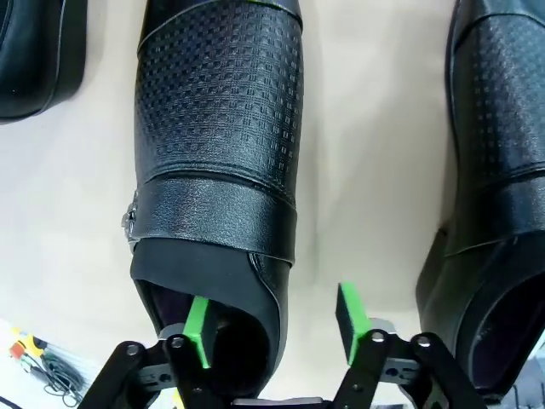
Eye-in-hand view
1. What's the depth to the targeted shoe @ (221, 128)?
Roughly 119 mm from the viewpoint.
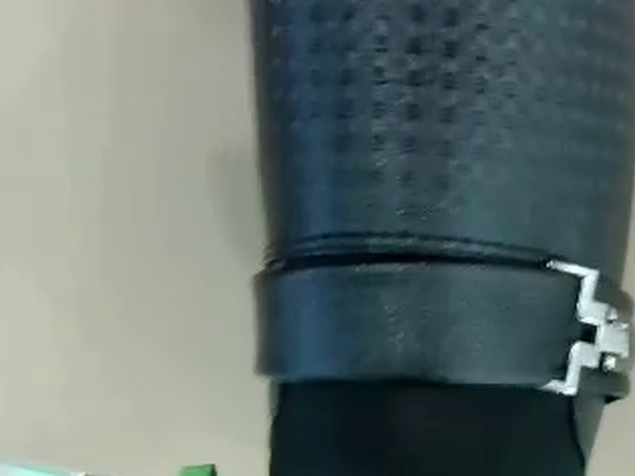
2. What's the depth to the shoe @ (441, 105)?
Roughly 125 mm from the viewpoint.
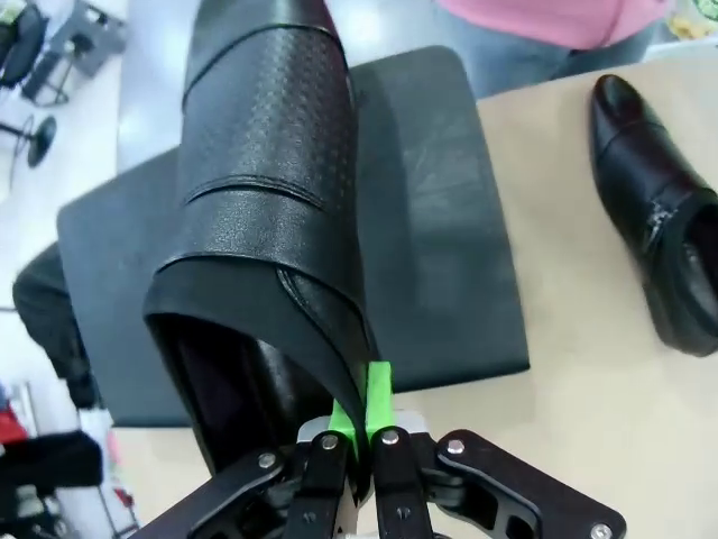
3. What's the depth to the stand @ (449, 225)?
Roughly 284 mm from the viewpoint.
